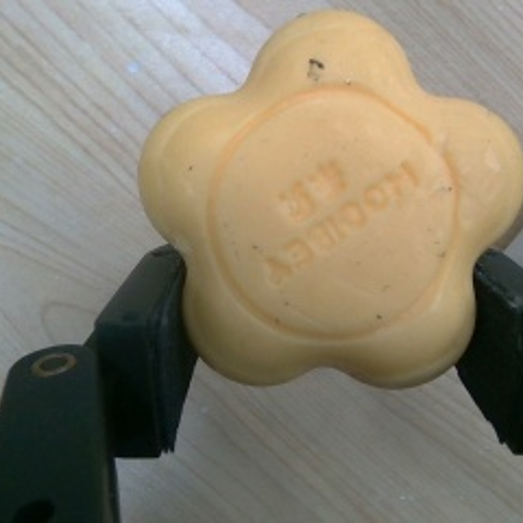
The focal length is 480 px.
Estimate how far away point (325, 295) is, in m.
0.07
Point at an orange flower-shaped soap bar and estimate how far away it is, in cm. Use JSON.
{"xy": [334, 181], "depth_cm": 7.0}
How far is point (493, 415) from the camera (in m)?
0.08
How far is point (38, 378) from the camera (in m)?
0.07
